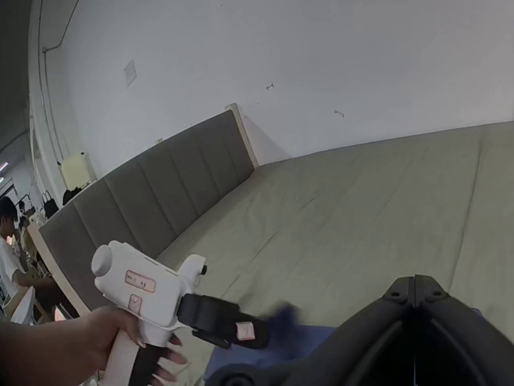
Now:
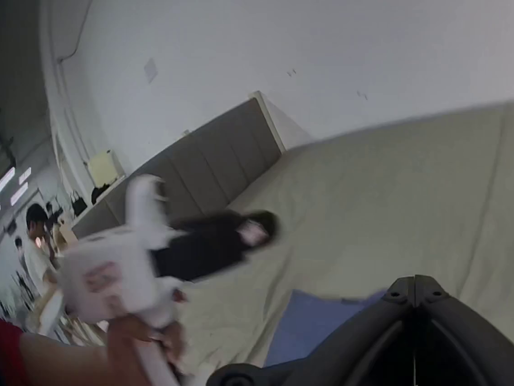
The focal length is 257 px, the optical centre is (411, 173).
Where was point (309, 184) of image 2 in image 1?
[282, 200]
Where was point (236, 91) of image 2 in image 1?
[214, 104]
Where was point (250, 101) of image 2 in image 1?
[226, 113]
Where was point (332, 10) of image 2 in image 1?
[317, 25]
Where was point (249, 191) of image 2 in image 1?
[220, 205]
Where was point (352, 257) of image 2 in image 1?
[327, 277]
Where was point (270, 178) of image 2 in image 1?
[242, 193]
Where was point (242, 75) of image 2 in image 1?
[221, 86]
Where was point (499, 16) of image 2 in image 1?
[480, 40]
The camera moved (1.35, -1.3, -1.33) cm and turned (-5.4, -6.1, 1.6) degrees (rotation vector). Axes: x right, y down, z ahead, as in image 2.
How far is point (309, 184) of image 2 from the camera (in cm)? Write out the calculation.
In image 1: (282, 200)
Lens distortion: too large to triangulate
Depth by eye ~ 86.9 cm
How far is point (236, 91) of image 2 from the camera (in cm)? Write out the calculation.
In image 1: (214, 104)
Lens distortion: too large to triangulate
Depth by eye ~ 126.2 cm
